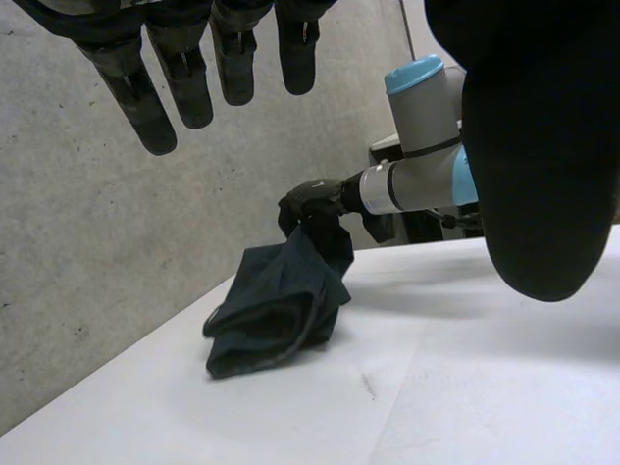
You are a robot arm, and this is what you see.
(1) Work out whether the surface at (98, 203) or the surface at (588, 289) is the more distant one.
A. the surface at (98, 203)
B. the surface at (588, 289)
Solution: A
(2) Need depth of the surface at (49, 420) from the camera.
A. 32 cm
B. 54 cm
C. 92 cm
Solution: B
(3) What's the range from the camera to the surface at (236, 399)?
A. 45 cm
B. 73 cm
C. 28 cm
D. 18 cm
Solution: A
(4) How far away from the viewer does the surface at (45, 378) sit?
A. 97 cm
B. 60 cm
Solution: B
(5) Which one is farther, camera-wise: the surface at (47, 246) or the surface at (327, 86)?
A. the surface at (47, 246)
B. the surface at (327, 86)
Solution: B
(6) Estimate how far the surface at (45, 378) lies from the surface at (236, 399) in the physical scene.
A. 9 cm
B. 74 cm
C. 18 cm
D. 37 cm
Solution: D
